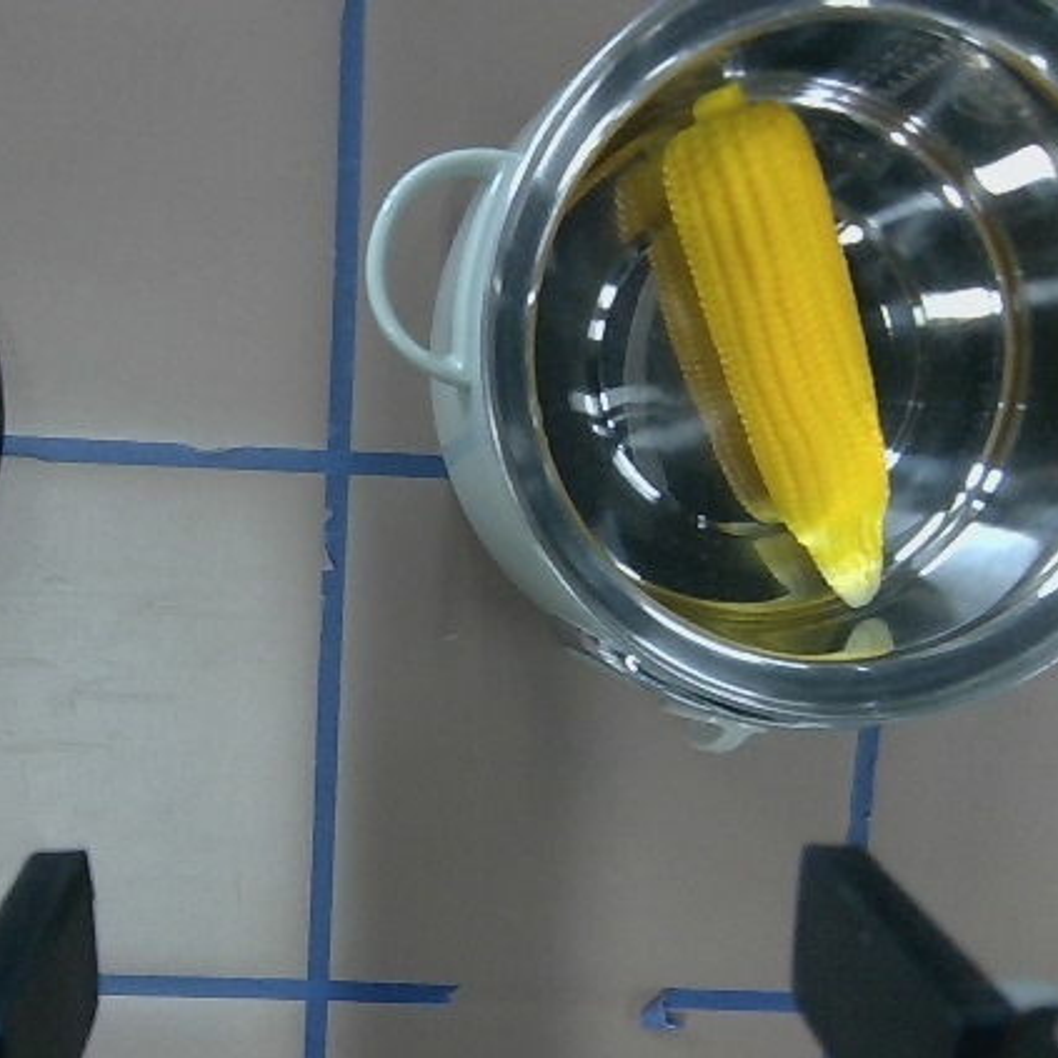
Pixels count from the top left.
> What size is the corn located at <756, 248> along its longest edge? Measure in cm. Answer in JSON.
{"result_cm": 17.5}
